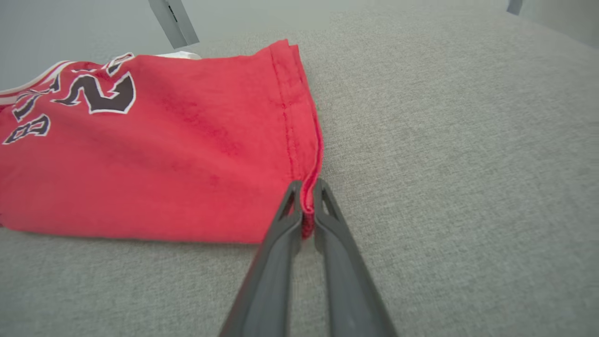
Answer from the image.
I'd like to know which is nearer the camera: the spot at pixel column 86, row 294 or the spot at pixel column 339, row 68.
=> spot at pixel column 86, row 294
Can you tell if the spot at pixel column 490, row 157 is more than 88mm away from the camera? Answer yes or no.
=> yes
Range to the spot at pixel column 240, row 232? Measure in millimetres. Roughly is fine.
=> 116
